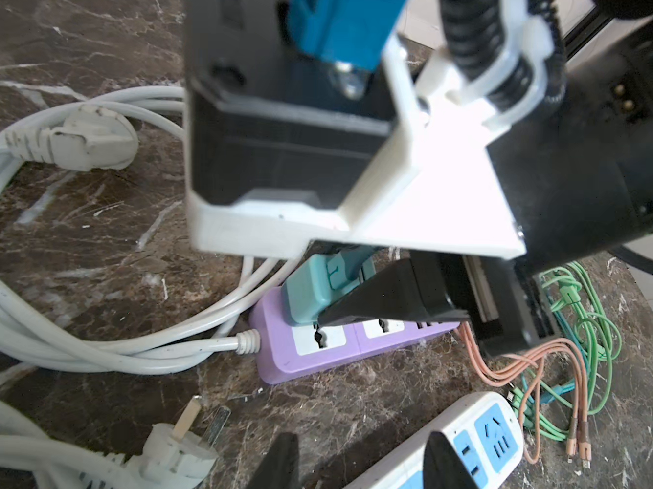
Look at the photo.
Would moving right or moving left take the gripper away from the teal rectangular plastic plug at (x=309, y=291)? right
If the fingertips moved straight toward the purple plastic power strip at (x=282, y=360) and could travel 5.2 cm, would they reach it? nope
